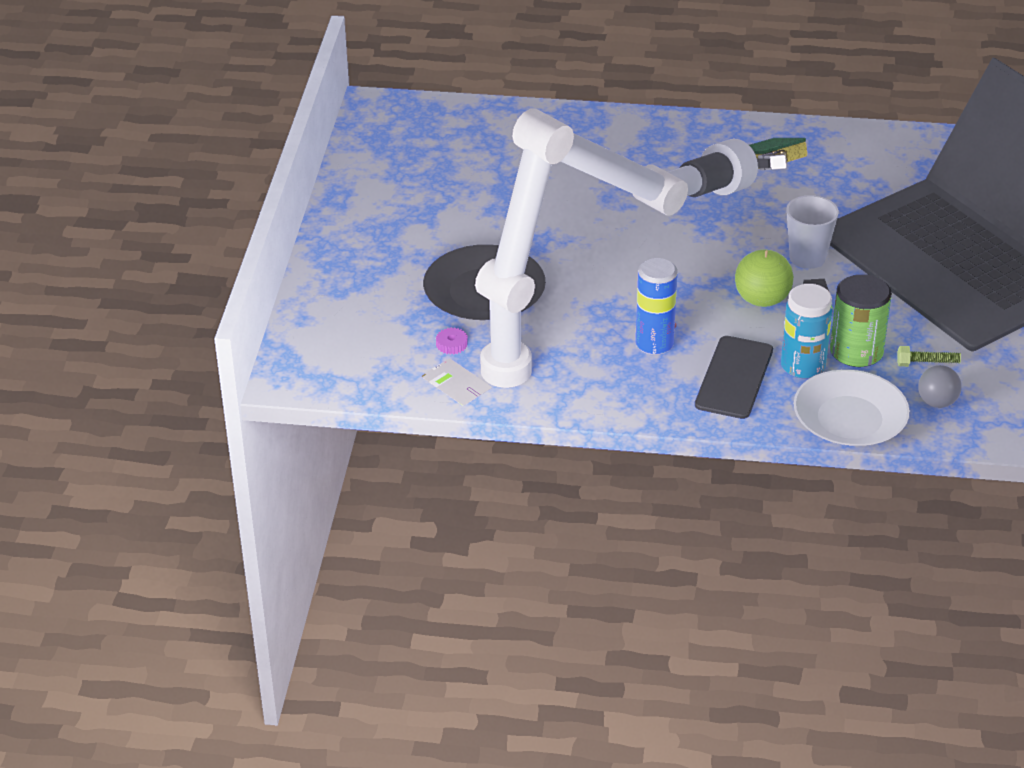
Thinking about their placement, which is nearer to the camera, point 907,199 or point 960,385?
point 960,385

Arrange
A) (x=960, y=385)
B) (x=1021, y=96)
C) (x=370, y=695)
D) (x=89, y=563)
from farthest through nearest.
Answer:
(x=89, y=563), (x=370, y=695), (x=1021, y=96), (x=960, y=385)

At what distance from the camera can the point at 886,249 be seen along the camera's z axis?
310.6 centimetres

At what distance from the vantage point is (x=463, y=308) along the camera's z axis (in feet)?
9.910

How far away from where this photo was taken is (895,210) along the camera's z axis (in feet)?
10.419

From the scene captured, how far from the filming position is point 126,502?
3.674 meters

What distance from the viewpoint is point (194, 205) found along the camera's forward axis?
4.325 m

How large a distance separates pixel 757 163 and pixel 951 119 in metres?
1.584

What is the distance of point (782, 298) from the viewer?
9.840 ft

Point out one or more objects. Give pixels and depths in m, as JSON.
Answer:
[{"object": "jar", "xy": [806, 331], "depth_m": 2.848}, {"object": "cup", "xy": [810, 229], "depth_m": 3.034}]

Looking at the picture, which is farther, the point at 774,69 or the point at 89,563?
the point at 774,69

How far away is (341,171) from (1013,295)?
1026mm

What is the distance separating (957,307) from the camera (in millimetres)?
3003

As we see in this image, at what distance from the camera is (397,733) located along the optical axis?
328.3 cm

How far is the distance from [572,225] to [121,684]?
101.6 centimetres

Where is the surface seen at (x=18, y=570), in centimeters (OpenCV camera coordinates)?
(-82.1, 31.0, 355.3)

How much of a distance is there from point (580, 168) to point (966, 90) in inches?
80.82

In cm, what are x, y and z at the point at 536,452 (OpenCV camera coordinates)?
(4.3, 12.1, 376.1)
